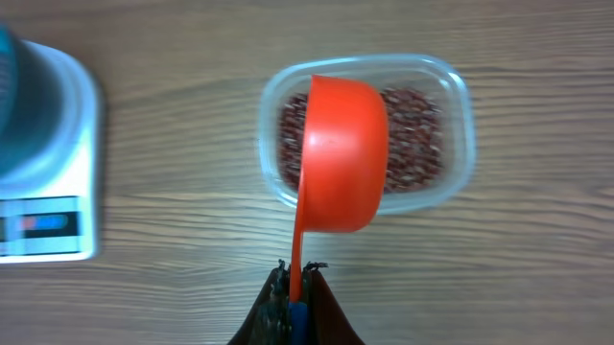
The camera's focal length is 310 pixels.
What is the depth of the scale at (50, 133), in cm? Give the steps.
Actual span ≈ 20.9 cm
Opposite edges: (50, 48), (50, 261)
Apparent span = 261 − 48 = 213 px
Depth = focal length × actual span ÷ apparent span = 310 × 20.9 ÷ 213 = 30.4 cm
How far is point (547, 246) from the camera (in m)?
0.277
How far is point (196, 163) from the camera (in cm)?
31.6
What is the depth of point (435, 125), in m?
0.262
